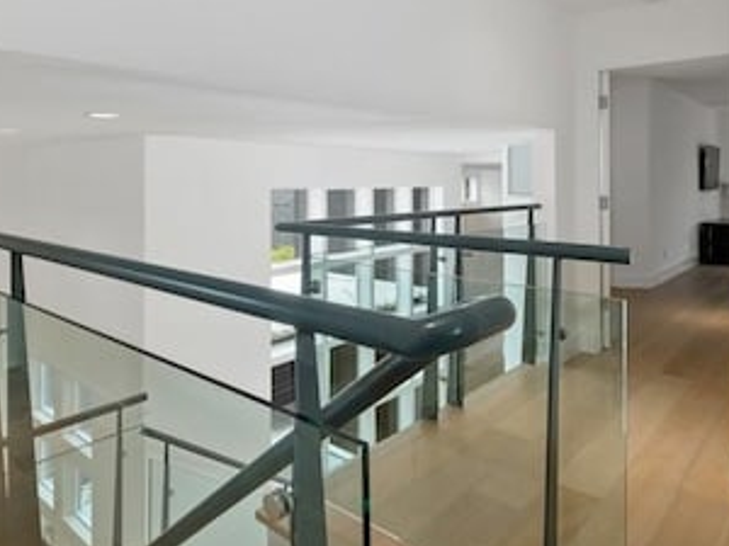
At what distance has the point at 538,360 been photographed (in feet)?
6.23

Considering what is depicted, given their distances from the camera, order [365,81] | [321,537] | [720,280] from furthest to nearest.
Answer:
[720,280], [365,81], [321,537]

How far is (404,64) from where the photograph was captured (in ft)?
9.15

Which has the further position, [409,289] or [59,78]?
[409,289]

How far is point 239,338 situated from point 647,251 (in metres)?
5.04

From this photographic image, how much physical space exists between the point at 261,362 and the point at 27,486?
3619mm

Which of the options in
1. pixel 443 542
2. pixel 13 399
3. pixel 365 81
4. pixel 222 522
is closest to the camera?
pixel 222 522

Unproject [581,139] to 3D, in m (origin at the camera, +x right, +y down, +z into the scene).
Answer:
(1.64, -1.10, 4.85)

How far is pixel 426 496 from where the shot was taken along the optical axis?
219cm

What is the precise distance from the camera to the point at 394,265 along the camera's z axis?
2.71 metres

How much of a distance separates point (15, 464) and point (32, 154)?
470 cm

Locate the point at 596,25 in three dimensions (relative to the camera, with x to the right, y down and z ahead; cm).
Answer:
(173, -194, 461)

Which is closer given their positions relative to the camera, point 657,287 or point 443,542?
point 443,542

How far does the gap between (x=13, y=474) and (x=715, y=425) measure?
3235mm

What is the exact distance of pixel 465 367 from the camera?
2346 millimetres

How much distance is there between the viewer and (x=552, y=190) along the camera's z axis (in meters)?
4.71

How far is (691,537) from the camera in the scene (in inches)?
98.1

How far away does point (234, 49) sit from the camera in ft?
6.17

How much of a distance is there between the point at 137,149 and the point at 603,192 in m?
3.59

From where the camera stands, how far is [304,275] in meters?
2.61

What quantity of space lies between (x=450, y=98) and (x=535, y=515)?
2120mm

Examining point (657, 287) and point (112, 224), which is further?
point (657, 287)

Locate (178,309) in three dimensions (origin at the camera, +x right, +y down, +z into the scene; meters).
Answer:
(-1.47, 0.27, 4.38)
